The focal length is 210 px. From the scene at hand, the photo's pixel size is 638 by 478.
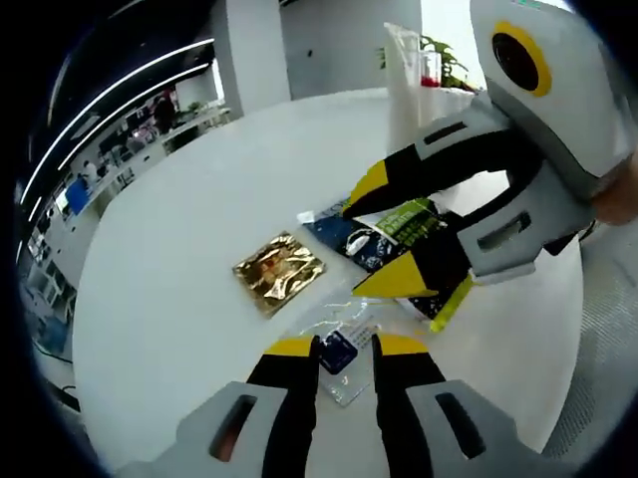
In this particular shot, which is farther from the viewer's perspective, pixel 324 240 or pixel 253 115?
pixel 253 115

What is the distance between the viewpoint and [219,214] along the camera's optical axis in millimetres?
233

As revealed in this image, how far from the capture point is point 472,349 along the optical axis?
10.8cm

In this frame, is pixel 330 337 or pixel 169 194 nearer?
pixel 330 337

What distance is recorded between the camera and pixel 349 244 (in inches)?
6.87

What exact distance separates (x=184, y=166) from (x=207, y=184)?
0.24 m

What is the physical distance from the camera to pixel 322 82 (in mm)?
2295

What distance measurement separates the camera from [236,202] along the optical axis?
0.24 metres

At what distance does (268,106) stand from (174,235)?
104.70 inches

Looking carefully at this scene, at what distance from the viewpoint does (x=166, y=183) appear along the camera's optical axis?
36.1cm

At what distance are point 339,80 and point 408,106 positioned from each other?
2858 millimetres

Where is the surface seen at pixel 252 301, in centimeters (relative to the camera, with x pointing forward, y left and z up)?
(14.8, 6.7, -4.3)

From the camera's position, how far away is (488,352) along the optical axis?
10.3cm

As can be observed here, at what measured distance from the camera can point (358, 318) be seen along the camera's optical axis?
135mm

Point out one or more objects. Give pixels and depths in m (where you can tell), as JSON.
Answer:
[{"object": "white table", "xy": [179, 299], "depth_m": 0.151}, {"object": "dark blue sachet", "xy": [344, 231], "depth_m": 0.185}, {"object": "tall white tube", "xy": [407, 80], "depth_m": 0.149}, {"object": "black-and-green sachet", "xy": [414, 221], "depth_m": 0.186}, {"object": "plant", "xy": [451, 66]}, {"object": "blue square", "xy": [339, 353], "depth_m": 0.119}]

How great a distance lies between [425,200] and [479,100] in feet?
0.44

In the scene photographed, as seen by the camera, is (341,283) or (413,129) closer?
(341,283)

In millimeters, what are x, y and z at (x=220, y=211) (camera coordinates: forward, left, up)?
(236, 153, 43)
